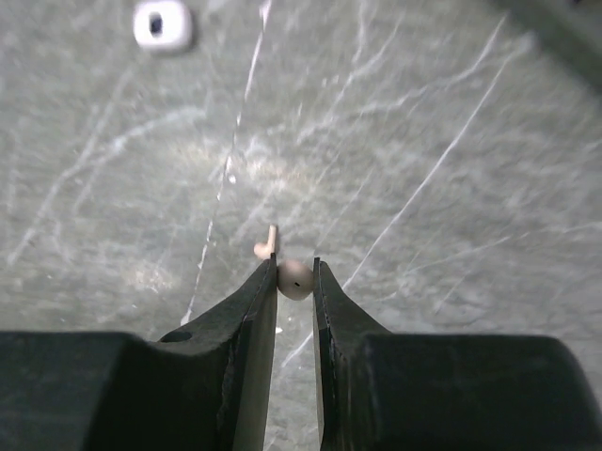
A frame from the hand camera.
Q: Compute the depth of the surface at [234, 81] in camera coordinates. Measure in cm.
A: 35 cm
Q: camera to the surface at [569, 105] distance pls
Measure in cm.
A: 31 cm
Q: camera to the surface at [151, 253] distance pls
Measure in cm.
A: 35 cm
